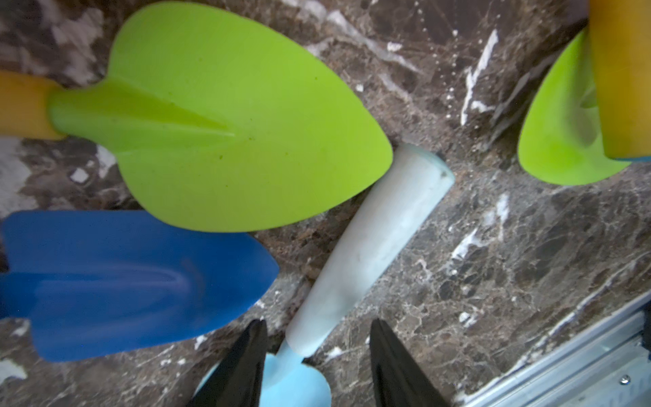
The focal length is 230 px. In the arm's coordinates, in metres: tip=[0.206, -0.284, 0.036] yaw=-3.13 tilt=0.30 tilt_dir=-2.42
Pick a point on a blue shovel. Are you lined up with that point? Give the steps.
Blue shovel: pixel (116, 282)
Going straight down, the gripper lands at: (313, 312)
Gap right in the image ≈ -0.079 m
Gap up in the image ≈ 0.022 m
Image right, in the arm's axes = (cos(yaw), sin(yaw)) = (cos(-3.13), sin(-3.13)) = (-1.000, -0.012)
Image up, in the arm's axes = (-sin(yaw), cos(yaw)) = (0.012, -1.000)
Move = gap right * image right + gap up * image up = -0.079 * (-1.000, -0.012) + 0.022 * (0.012, -1.000) = (0.079, -0.021) m
New position = tip + move = (0.206, -0.284) + (0.079, -0.021) = (0.285, -0.305) m
Distance to move = sqrt(0.079^2 + (-0.021)^2) = 0.082 m
Lined up (within 0.02 m)? 0.082 >= 0.02, so no
